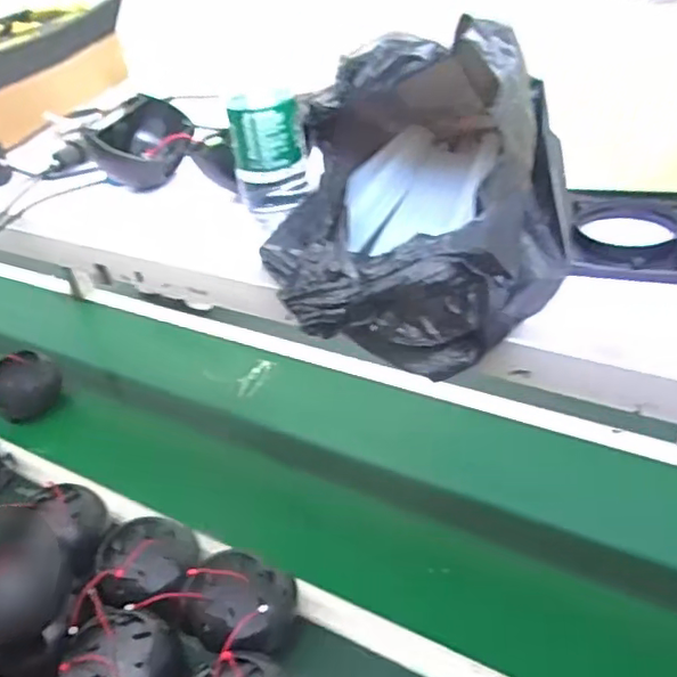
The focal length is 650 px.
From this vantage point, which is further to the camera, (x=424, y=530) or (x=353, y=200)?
(x=424, y=530)

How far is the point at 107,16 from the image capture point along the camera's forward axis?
1.028 m

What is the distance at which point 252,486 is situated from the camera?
1.284m

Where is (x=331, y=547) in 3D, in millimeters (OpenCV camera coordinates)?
(-14, 395, 1229)

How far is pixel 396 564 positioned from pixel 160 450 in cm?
51.7

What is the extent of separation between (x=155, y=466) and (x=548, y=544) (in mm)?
757

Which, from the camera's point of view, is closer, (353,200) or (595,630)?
(353,200)

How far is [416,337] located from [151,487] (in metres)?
0.998

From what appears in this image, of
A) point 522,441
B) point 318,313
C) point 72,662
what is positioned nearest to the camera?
point 318,313

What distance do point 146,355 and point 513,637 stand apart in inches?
36.41

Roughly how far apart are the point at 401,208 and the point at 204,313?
86.3 cm

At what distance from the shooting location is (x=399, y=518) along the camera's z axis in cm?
118.1

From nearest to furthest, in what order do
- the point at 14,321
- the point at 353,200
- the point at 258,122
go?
the point at 258,122 < the point at 353,200 < the point at 14,321

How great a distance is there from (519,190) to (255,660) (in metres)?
0.558

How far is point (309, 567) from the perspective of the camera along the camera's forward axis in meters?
1.237

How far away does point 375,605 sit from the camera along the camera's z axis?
118.7 centimetres

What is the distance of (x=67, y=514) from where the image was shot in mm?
909

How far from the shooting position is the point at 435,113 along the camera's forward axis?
69.6cm

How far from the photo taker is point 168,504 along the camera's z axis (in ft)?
4.256

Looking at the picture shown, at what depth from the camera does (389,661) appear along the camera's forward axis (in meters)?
0.786

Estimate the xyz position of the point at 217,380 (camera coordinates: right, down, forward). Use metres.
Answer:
(-0.269, 0.092, 1.440)

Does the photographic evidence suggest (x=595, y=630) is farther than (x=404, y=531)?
No

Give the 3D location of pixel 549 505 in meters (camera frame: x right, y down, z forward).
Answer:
(0.352, 0.278, 1.086)
